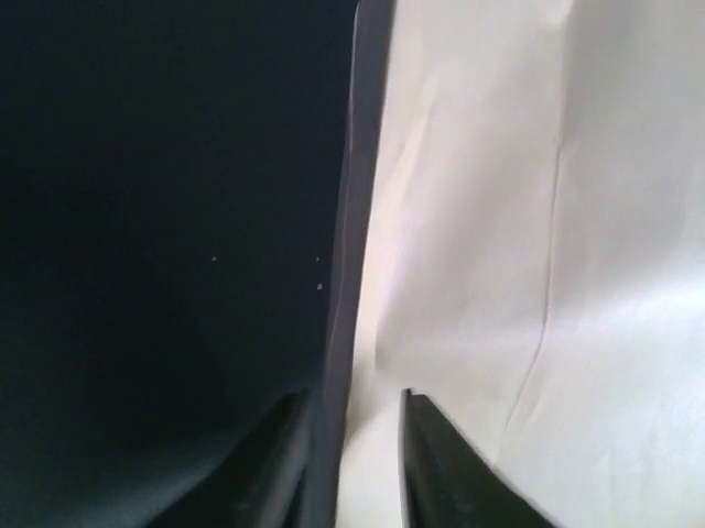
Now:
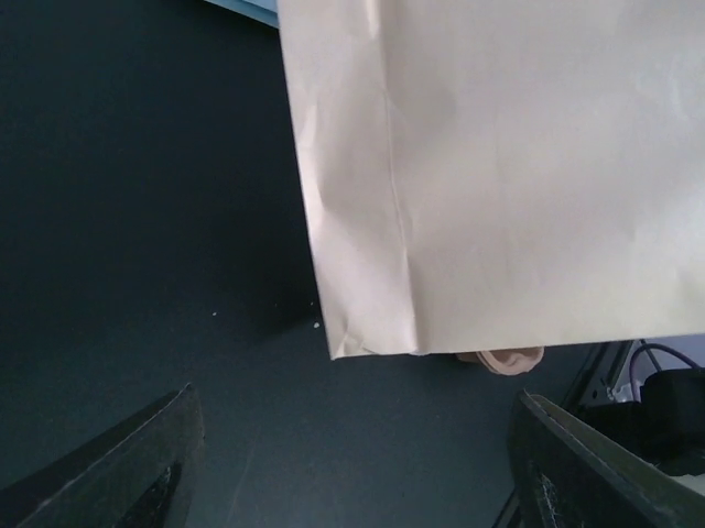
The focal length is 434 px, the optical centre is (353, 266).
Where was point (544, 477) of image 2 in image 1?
on the gripper
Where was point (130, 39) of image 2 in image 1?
out of view
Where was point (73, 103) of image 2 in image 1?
out of view
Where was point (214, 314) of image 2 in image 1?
[218, 258]
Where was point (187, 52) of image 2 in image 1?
out of view
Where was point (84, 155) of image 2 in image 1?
out of view
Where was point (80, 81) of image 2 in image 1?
out of view
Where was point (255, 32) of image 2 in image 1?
out of view
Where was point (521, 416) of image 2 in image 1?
on the gripper
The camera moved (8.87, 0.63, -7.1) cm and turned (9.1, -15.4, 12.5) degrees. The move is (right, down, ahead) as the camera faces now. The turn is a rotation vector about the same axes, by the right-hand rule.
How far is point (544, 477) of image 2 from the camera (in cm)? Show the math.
Match in image 1: it moves with the camera, so can't triangulate
Estimated depth: about 7.9 cm
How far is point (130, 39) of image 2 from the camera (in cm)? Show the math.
Match in image 1: out of view, so can't triangulate
Estimated depth: about 33.0 cm
